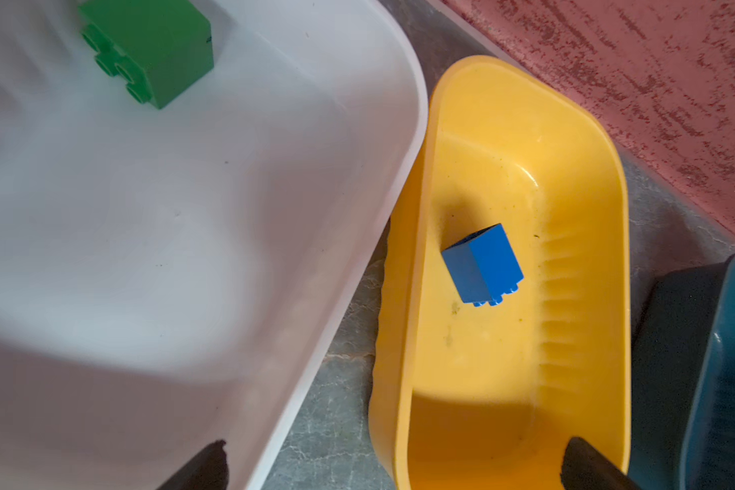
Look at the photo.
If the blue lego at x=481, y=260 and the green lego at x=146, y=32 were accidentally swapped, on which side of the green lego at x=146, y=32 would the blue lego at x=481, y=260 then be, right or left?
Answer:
left
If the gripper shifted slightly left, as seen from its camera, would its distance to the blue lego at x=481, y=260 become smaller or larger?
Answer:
larger
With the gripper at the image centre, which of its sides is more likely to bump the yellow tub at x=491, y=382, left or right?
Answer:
right
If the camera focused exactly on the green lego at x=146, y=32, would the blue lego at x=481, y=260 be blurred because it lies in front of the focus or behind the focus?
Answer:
behind the focus
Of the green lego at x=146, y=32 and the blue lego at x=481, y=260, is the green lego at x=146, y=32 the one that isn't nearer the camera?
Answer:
no
